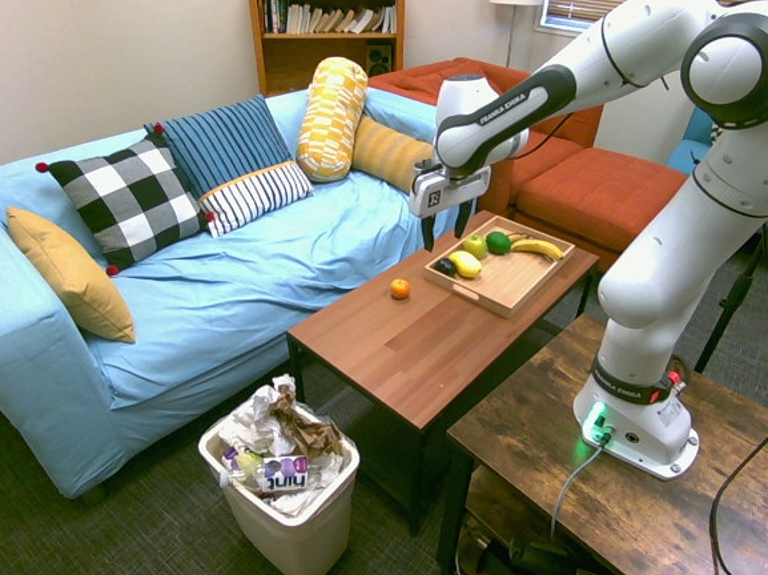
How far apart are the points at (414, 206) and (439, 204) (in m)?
0.057
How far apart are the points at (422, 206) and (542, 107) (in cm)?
32.3
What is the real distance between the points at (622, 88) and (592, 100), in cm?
4.0
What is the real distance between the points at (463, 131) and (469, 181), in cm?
24.3
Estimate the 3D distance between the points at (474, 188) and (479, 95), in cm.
22.1
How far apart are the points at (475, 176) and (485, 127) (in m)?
0.268
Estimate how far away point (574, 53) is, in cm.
72.9
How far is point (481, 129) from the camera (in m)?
0.824
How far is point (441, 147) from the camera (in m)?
0.875
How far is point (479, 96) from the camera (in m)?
0.921
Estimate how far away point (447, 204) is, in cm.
106.2
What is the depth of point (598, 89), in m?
0.733
